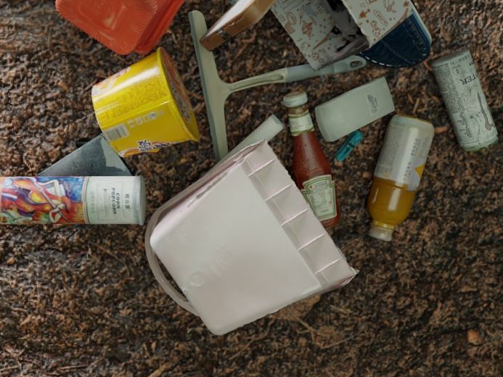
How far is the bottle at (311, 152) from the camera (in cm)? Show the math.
Edges: (296, 91), (326, 228)
Real span ≈ 20.6 cm
Span in pixels = sqrt((326 - 296)^2 + (228 - 91)^2) = 140 px
Focal length ≈ 670 px
Distance = focal length * real span / span in pixels = 670 * 20.6 / 140 = 98.6 cm
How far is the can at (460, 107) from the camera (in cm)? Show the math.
Edges: (449, 54), (481, 148)
Real span ≈ 15.0 cm
Span in pixels = sqrt((481 - 449)^2 + (148 - 54)^2) = 99 px
Distance = focal length * real span / span in pixels = 670 * 15.0 / 99 = 101.5 cm
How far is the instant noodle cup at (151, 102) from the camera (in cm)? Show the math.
Edges: (158, 47), (195, 141)
Real span ≈ 13.9 cm
Span in pixels = sqrt((195 - 158)^2 + (141 - 47)^2) = 101 px
Distance = focal length * real span / span in pixels = 670 * 13.9 / 101 = 92.2 cm
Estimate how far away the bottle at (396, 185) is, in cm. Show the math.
Edges: (415, 117), (379, 239)
Real span ≈ 19.2 cm
Span in pixels = sqrt((415 - 379)^2 + (239 - 117)^2) = 127 px
Distance = focal length * real span / span in pixels = 670 * 19.2 / 127 = 101.3 cm
